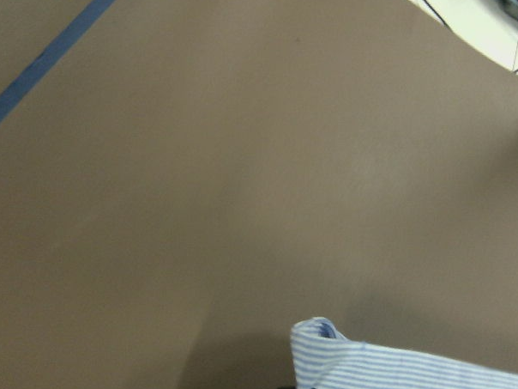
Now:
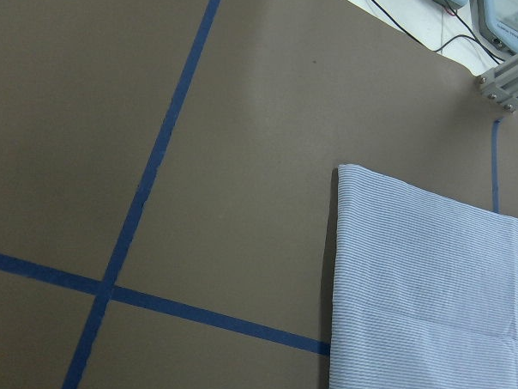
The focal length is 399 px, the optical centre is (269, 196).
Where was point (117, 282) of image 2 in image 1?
out of view
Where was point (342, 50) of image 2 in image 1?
[346, 34]
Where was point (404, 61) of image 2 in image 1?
[442, 66]
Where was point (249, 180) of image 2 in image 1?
[127, 196]
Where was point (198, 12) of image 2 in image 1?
out of view
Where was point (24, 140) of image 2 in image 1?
out of view
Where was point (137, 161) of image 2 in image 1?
out of view
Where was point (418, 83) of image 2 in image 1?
[460, 100]
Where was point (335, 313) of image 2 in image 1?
out of view
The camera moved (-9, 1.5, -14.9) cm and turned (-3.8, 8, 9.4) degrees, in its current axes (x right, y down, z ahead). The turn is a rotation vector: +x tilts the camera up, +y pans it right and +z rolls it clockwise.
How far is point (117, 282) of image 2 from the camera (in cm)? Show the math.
Match in image 1: out of view, so can't triangulate
Depth by eye ≈ 28.3 cm
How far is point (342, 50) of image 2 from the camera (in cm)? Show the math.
Match in image 1: (346, 34)
Lens distortion: small
Corrected for the turn = (346, 34) rotated by (3.8, -8, -9.4) degrees = (261, -2)
Shift in x = 261 - 342 = -81 px
Pixels from centre = 261 - 269 = -8 px
Depth = (focal length · move right - pixels from centre · move ahead) / shift = (399 · (-9) - (-8) · (-14.9)) / (-81) = (-3591 - 119.2) / (-81) = -3710.2 / (-81) = 45.8 cm
